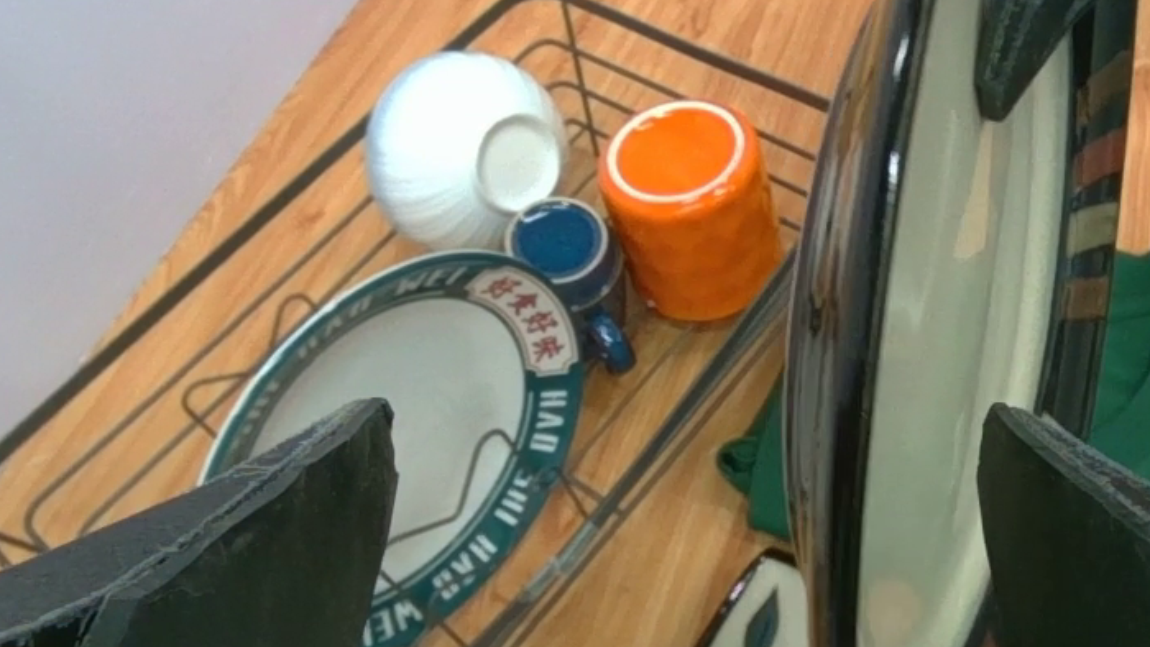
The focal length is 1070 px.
Hey, how wide's the orange mug at (x=685, y=184) (m)?
=> 0.082 meters.
Length of the orange mug at (x=685, y=184) (longest side) (m)?
=> 0.116 meters.
Please identify which of the dish rack at (x=102, y=452) and the dark blue mug at (x=562, y=242) is nearest the camera.
=> The dark blue mug.
From where this photo was taken, how far away is the orange mug at (x=685, y=184) (m)?
=> 0.522 meters.
